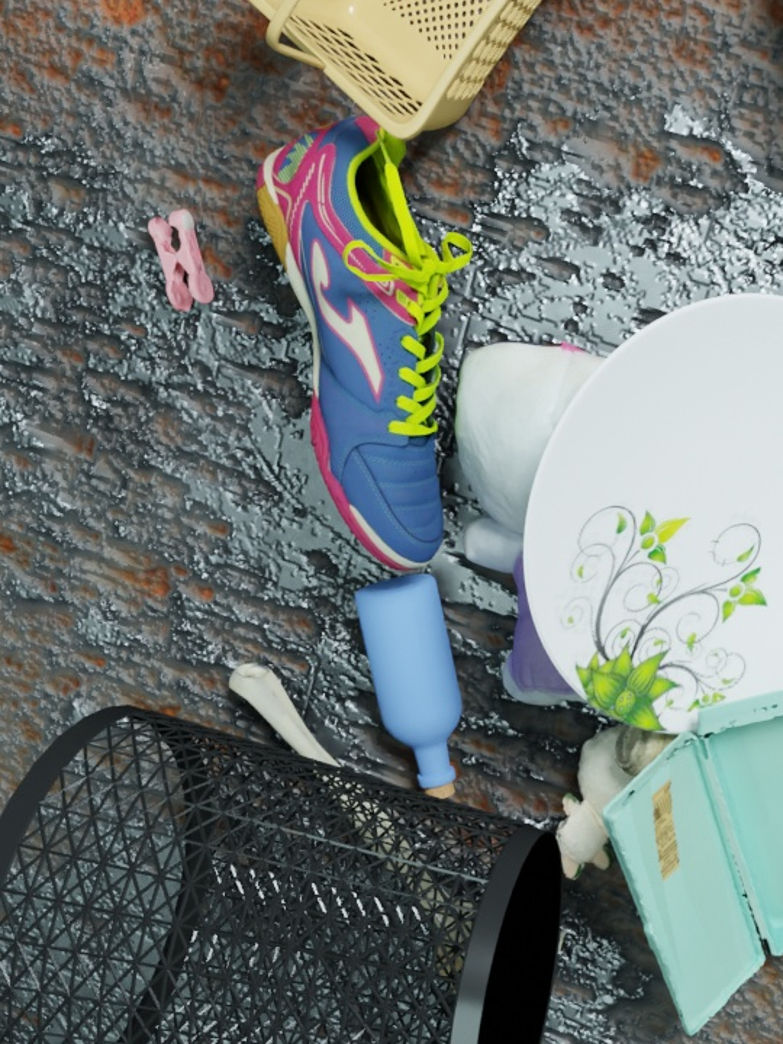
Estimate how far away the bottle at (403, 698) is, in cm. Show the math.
Edge pixels: (393, 578), (440, 797)
Real size parallel to the image plane: about 13.1 cm
Size in pixels = sqrt((440 - 393)^2 + (797 - 578)^2) = 224 px
Focal length: about 1330 px
Distance = focal length * real size / size in pixels = 1330 * 13.1 / 224 = 77.8 cm
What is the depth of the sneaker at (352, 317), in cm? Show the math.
Edge pixels: (335, 122), (432, 557)
Real size parallel to the image plane: about 23.7 cm
Size in pixels = sqrt((432 - 335)^2 + (557 - 122)^2) = 446 px
Distance = focal length * real size / size in pixels = 1330 * 23.7 / 446 = 70.7 cm
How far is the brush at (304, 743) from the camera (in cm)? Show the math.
Edge pixels: (240, 666), (490, 965)
Real size parallel to the image plane: about 23.6 cm
Size in pixels = sqrt((490 - 240)^2 + (965 - 666)^2) = 390 px
Distance = focal length * real size / size in pixels = 1330 * 23.6 / 390 = 80.5 cm
